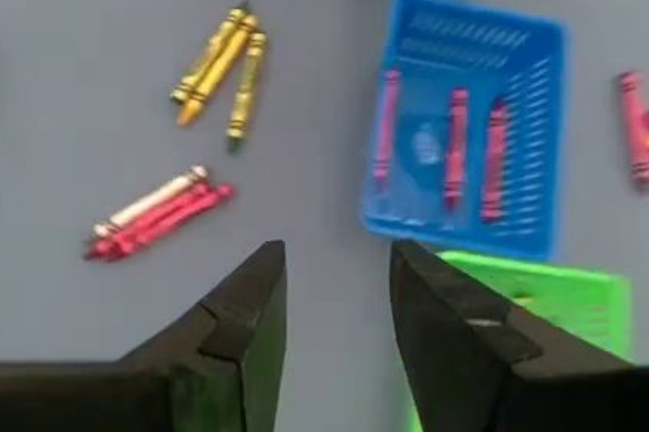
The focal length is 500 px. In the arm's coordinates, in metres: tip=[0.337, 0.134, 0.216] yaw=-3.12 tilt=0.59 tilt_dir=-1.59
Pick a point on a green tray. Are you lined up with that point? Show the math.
Green tray: at (577, 298)
Where the gripper would land: (297, 290)
Error right in the image ≈ 0.172 m
Error up in the image ≈ -0.005 m
Image right, in the arm's axes = (cos(yaw), sin(yaw)) = (cos(-3.12), sin(-3.12)) = (-1.000, -0.022)
Image up, in the arm's axes = (-sin(yaw), cos(yaw)) = (0.022, -1.000)
Move = error right × image right + error up × image up = 0.172 × (-1.000, -0.022) + (-0.005) × (0.022, -1.000) = (-0.172, 0.001) m
New position = tip + move = (0.337, 0.134) + (-0.172, 0.001) = (0.165, 0.135) m
Length of the move = √((-0.172)² + 0.001²) = 0.172 m
Lined up (within 0.02 m)? 0.172 ≥ 0.02, so no
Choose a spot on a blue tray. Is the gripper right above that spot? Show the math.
Blue tray: at (489, 51)
Where the gripper would land: (297, 290)
Error right in the image ≈ 0.130 m
Error up in the image ≈ 0.160 m
Image right, in the arm's axes = (cos(yaw), sin(yaw)) = (cos(-3.12), sin(-3.12)) = (-1.000, -0.022)
Image up, in the arm's axes = (-sin(yaw), cos(yaw)) = (0.022, -1.000)
Move = error right × image right + error up × image up = 0.130 × (-1.000, -0.022) + 0.160 × (0.022, -1.000) = (-0.126, -0.163) m
New position = tip + move = (0.337, 0.134) + (-0.126, -0.163) = (0.211, -0.029) m
Length of the move = √((-0.126)² + (-0.163)²) = 0.206 m
Lined up (within 0.02 m)? 0.206 ≥ 0.02, so no
